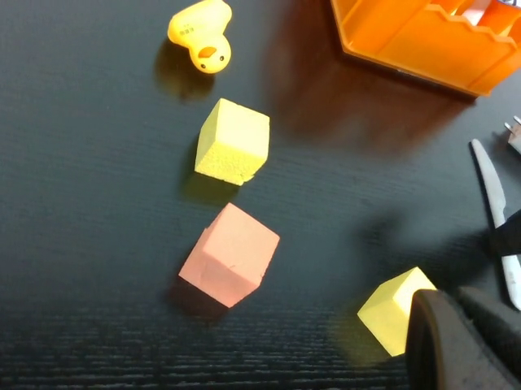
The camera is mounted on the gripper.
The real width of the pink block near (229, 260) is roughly 1.7 inches.
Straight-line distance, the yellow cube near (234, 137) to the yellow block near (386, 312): 5.9 inches.
